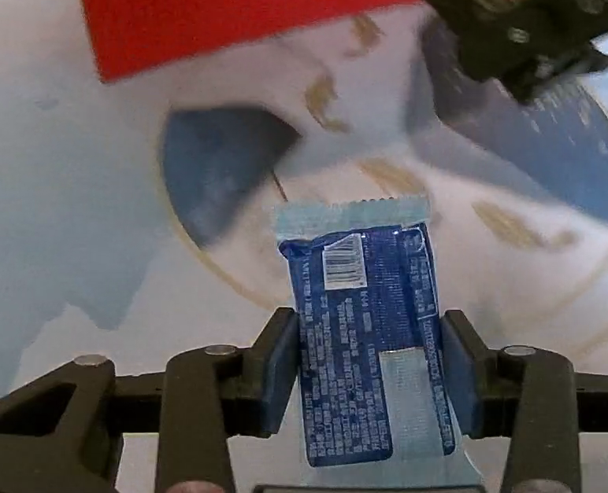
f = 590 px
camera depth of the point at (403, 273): 0.163 m.
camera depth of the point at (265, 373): 0.112 m.
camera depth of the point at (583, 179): 0.273 m.
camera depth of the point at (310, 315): 0.159 m.
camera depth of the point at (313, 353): 0.154 m.
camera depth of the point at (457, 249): 0.249 m.
